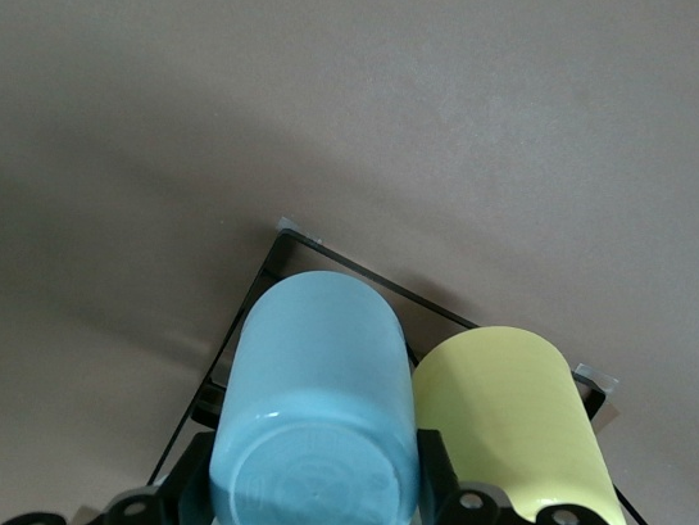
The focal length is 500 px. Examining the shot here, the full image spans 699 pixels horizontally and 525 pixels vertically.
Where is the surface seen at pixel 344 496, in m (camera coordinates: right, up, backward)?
(-0.001, -0.063, -0.133)

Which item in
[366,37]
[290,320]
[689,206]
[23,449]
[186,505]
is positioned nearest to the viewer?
[186,505]

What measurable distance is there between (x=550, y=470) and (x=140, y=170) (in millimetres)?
244

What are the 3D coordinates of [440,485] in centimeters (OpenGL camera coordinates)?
(2.3, -5.6, -12.5)

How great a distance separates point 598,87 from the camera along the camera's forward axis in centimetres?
27.4

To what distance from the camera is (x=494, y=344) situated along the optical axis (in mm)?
219

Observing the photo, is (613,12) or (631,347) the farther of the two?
(631,347)

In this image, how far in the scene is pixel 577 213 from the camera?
11.50 inches

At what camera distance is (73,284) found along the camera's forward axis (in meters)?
0.288

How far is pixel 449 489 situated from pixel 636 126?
0.249 m

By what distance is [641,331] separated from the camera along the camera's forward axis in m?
0.314

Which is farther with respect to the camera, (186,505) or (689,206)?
(689,206)

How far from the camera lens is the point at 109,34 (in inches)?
10.01

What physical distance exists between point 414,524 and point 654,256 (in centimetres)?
23.5

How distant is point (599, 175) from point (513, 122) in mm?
61

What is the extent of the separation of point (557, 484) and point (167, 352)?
228 millimetres

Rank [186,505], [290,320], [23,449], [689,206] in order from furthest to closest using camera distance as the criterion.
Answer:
[23,449], [689,206], [290,320], [186,505]

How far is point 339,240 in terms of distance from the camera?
0.289 metres

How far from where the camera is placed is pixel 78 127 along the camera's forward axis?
266 mm

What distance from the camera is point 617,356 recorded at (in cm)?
31.8

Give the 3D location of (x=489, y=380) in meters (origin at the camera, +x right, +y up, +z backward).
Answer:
(0.057, -0.048, -0.203)

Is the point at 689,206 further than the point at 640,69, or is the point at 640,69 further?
the point at 689,206

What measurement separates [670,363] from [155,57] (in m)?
0.361
